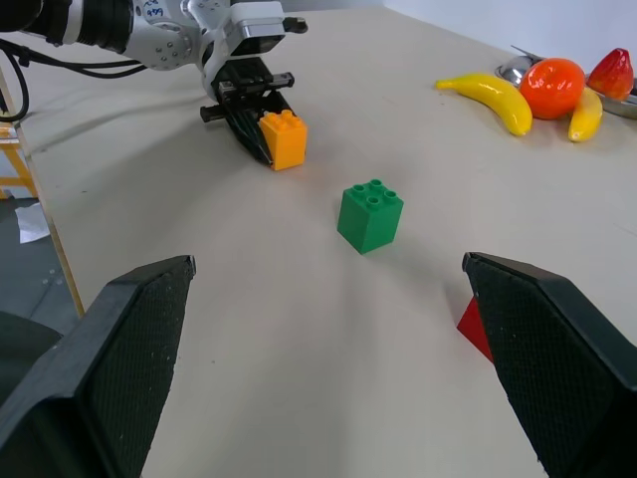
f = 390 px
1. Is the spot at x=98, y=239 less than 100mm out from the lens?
no
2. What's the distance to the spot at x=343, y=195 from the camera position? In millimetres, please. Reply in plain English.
It's 283mm away.
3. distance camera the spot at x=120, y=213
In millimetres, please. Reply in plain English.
Approximately 304mm.
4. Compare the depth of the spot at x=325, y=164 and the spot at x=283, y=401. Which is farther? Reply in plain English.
My answer is the spot at x=325, y=164.
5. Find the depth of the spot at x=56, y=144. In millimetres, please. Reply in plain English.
Its depth is about 364mm.
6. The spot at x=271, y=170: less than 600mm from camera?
yes
